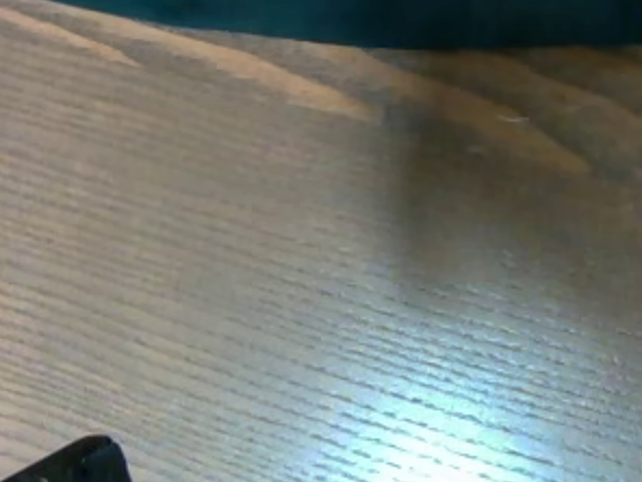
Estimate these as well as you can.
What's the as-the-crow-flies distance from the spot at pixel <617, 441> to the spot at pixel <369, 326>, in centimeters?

7.5

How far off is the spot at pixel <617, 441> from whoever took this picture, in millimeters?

180

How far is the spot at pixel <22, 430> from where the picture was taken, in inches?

9.3

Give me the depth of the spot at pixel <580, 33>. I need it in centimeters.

17.0

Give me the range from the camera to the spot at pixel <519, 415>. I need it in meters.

0.189

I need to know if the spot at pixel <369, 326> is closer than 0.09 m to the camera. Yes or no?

No.

